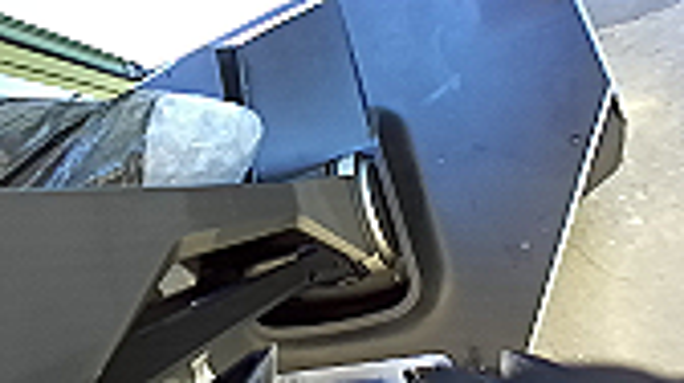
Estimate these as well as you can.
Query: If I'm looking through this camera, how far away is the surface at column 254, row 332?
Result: 422 millimetres or so.
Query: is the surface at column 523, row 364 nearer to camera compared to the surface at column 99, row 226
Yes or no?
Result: yes
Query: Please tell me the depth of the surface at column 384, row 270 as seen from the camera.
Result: About 351 millimetres.
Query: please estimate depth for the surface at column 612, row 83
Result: About 329 millimetres.
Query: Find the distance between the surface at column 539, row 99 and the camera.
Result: The depth is 351 millimetres.
